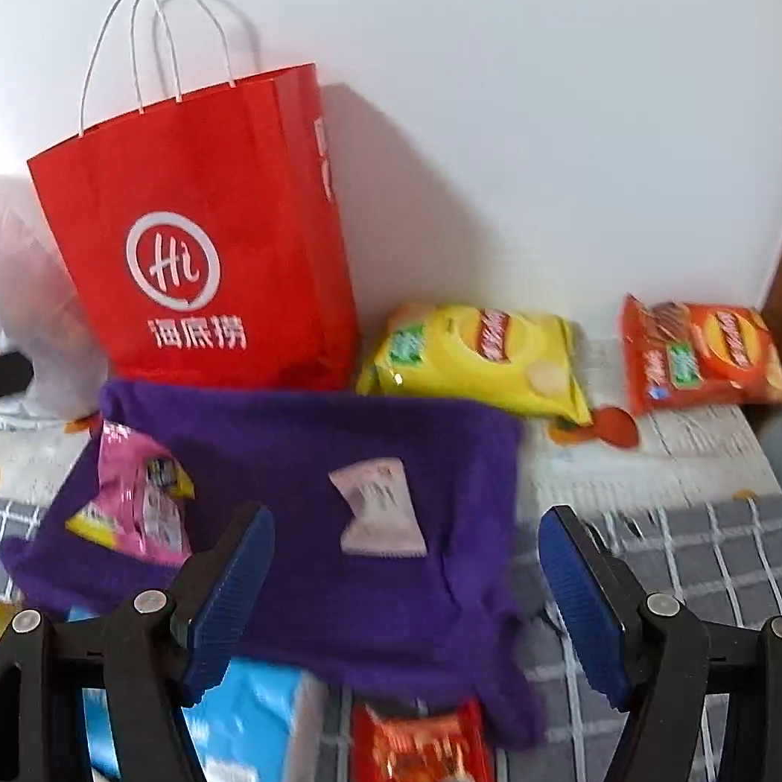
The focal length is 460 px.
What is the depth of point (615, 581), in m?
0.076
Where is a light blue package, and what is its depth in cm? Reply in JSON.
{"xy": [249, 728], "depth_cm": 15.7}
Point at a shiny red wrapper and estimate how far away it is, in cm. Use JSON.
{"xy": [421, 750], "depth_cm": 17.7}
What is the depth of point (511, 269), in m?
0.413
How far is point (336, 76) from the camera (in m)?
0.295
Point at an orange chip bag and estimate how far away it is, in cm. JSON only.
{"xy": [704, 355], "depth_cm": 36.4}
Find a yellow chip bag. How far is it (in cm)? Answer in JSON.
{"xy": [480, 359], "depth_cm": 37.3}
